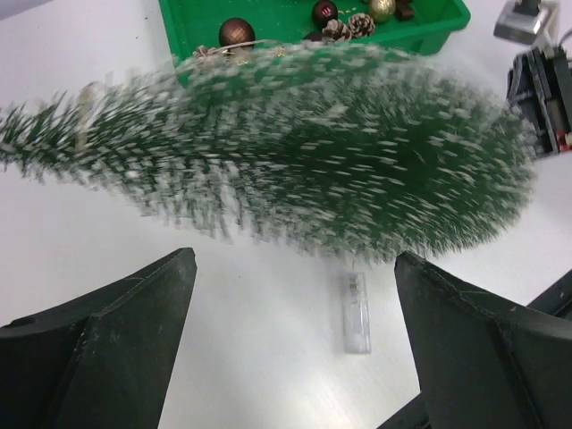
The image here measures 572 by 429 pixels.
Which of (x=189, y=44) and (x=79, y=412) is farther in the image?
(x=189, y=44)

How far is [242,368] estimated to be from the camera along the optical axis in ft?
1.123

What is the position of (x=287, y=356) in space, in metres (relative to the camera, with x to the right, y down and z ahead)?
(-0.003, 0.141, 0.348)

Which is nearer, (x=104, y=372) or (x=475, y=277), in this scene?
(x=104, y=372)

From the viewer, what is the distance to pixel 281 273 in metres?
0.377

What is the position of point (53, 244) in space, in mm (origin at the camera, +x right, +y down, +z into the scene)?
(-263, 33, 382)

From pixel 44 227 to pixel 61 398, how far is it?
39.8 cm

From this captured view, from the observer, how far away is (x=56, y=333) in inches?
2.56

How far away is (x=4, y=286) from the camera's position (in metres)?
0.366

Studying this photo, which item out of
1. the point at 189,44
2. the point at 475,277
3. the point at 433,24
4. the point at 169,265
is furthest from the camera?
the point at 189,44

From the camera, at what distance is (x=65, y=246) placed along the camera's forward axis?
1.253 ft

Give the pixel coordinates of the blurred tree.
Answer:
[296, 170]

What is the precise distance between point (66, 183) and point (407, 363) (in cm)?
42.9

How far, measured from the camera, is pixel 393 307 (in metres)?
0.366

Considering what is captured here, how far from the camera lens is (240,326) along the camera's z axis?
0.356 metres

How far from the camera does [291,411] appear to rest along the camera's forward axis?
1.084 ft

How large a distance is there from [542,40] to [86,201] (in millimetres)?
498

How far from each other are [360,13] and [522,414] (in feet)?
1.651
